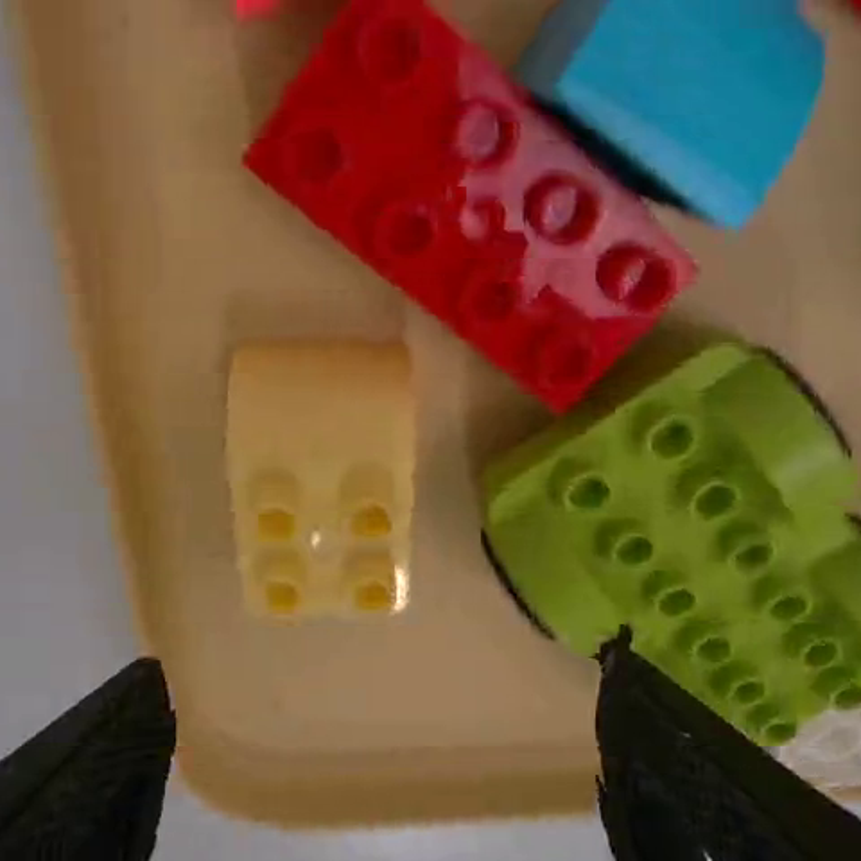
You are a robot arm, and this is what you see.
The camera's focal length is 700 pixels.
What does the yellow block measure across? Answer in a sentence. To fit around the yellow block, the fingers should spread 0.034 meters.
I need the actual distance from the red brick at (465,198) to the green car at (707,547), not the on-screen one. Answer in a sentence. The distance from the red brick to the green car is 0.079 meters.
Give me the longest visible dimension of the yellow block. Answer in a sentence. The length of the yellow block is about 0.053 meters.
depth from camera for the tan tray
Answer in a sentence. The camera sees the tan tray at a depth of 0.185 meters.
